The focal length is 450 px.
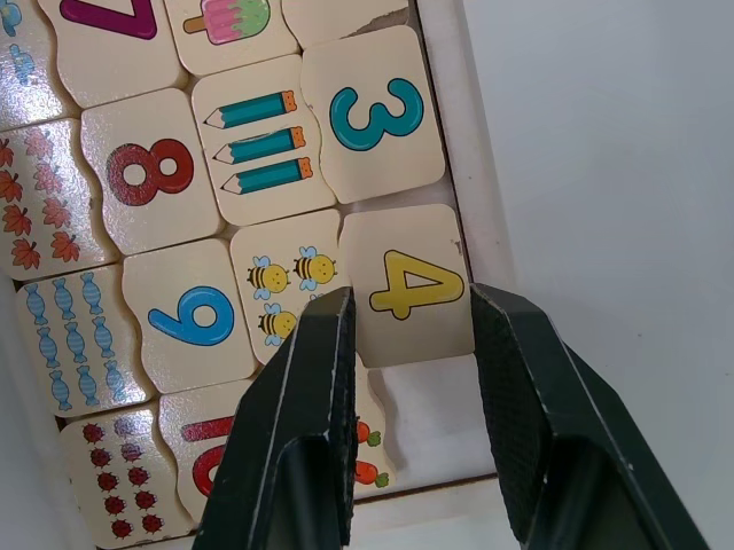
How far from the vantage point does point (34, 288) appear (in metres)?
0.110

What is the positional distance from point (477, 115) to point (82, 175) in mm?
95

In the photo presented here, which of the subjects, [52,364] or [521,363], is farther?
[52,364]

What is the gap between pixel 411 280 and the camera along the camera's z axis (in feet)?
0.321

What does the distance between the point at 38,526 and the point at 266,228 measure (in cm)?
10.8

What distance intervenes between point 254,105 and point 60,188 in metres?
0.052

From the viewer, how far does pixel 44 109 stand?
0.104 m

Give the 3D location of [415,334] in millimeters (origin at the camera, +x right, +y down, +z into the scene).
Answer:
(11, 14, 96)

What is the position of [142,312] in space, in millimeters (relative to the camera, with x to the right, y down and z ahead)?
(-55, 10, 110)

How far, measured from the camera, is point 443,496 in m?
0.116

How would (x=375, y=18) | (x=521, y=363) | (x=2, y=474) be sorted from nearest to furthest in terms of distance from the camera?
(x=521, y=363) → (x=375, y=18) → (x=2, y=474)

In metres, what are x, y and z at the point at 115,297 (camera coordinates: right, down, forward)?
(-0.062, 0.006, 0.109)

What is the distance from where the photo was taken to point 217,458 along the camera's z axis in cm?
11.3

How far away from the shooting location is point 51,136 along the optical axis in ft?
0.344

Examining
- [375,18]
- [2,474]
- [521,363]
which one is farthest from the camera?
[2,474]

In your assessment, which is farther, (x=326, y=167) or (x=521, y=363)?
(x=326, y=167)

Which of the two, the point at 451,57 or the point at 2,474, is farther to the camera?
the point at 2,474

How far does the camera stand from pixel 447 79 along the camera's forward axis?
0.331ft

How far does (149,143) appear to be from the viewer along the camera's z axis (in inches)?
4.09

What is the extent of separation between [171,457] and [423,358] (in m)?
0.072

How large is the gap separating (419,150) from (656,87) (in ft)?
0.187

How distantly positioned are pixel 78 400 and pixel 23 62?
8.3cm

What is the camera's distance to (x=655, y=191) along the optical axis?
0.104 meters
